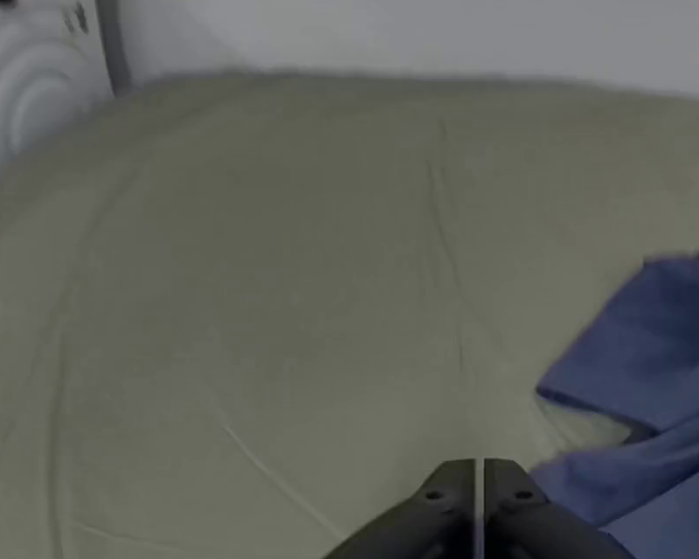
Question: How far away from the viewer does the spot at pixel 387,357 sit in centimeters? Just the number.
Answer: 37.2

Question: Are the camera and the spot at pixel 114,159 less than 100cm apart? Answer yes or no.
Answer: yes

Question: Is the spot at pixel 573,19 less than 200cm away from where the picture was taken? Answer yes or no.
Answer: yes

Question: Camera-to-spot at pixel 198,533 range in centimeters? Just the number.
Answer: 28.0

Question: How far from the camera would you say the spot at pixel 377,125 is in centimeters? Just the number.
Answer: 73.0

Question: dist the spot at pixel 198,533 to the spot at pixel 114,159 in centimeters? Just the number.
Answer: 61.0

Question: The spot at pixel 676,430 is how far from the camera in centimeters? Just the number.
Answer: 27.3

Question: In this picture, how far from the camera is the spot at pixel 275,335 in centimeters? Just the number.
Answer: 40.3

